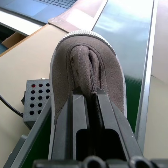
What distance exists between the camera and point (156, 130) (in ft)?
0.596

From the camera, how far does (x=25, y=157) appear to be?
12.4cm

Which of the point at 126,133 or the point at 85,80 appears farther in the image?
the point at 85,80

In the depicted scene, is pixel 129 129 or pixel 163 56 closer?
pixel 129 129

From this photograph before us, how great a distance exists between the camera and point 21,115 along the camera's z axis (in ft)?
0.532

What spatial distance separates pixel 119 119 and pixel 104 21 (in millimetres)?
181

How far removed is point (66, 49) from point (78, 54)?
0.70 inches

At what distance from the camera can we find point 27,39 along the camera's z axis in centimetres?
25.2

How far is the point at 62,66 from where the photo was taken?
0.377 ft

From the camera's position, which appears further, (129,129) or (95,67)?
(95,67)

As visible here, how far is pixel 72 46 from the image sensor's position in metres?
0.114

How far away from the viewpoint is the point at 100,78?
110 mm

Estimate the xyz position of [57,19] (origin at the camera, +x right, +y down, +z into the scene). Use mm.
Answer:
(-59, -142, 299)

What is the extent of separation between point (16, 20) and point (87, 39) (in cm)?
31.5

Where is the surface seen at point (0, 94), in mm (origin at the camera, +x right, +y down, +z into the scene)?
(-116, 15, 183)

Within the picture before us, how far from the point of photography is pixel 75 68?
104mm

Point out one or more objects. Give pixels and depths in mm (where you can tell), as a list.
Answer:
- grey-beige shoe (85, 66): 96 mm
- green conveyor belt (127, 31)
- small black perforated box (36, 99): 156 mm

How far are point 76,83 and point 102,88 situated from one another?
0.021m
